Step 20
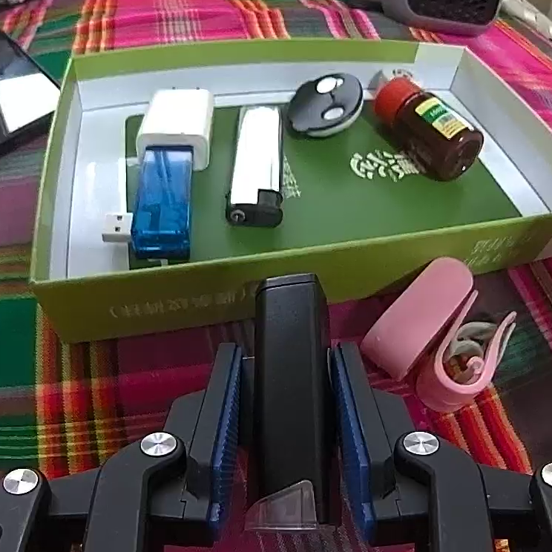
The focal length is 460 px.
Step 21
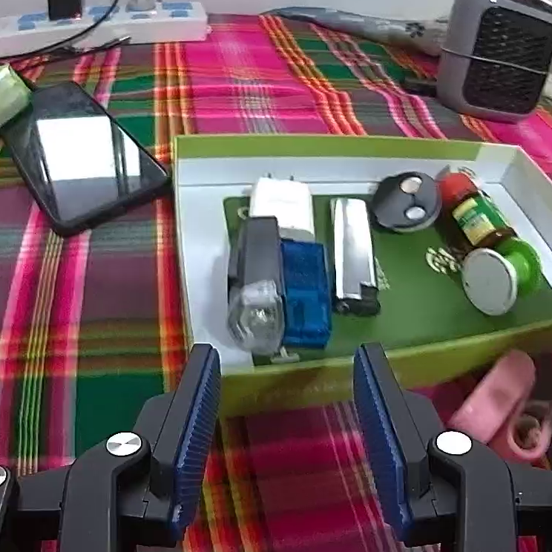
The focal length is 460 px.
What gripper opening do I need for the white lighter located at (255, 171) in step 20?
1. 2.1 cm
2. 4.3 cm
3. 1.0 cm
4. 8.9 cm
1.

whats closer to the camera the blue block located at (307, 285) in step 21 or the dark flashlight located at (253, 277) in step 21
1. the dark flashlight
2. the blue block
1.

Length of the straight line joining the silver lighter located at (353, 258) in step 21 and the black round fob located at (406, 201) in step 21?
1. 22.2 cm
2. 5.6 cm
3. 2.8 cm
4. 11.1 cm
2.

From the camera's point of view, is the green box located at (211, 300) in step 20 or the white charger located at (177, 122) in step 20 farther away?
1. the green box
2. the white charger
2.

